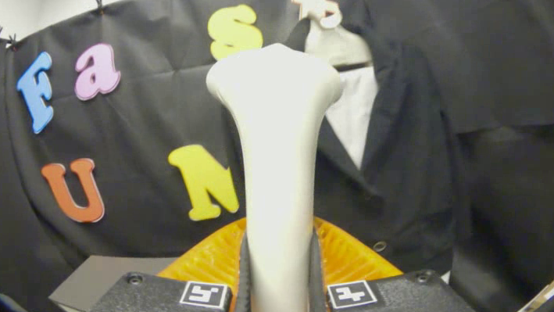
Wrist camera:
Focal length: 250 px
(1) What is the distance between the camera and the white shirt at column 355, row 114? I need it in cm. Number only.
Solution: 35.7
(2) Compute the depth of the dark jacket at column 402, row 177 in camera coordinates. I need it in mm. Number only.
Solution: 355
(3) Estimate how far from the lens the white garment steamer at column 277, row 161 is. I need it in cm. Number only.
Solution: 12.1
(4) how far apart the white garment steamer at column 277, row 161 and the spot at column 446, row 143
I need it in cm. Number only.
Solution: 36.6
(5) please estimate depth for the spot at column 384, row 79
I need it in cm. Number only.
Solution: 33.4
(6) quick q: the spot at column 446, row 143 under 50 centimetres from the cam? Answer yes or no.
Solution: yes
